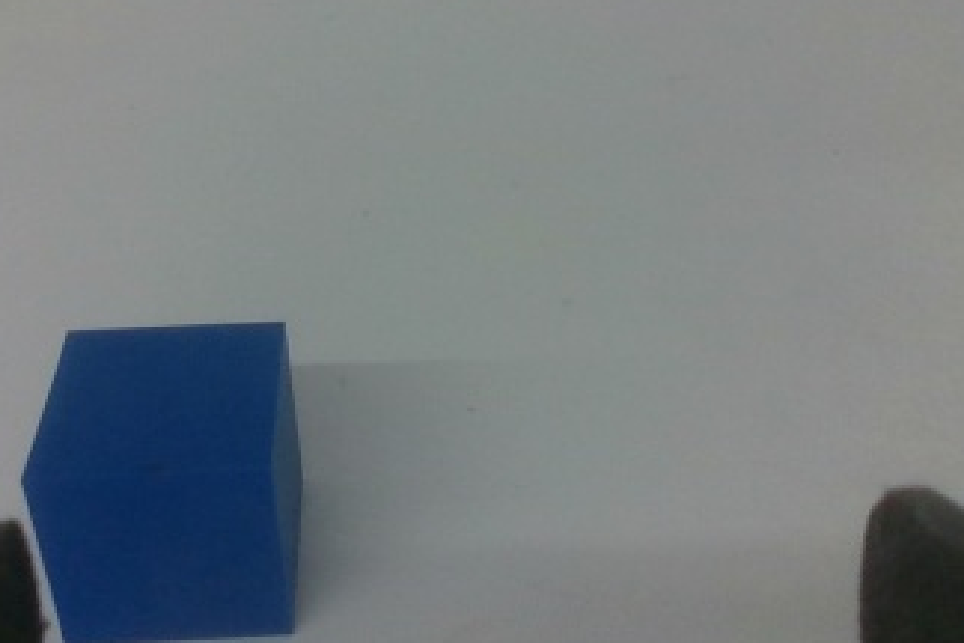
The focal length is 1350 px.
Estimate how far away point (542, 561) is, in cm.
31.3
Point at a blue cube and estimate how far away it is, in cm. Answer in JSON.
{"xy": [162, 480], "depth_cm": 26.8}
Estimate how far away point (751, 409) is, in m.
0.35
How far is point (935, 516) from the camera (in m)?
0.11
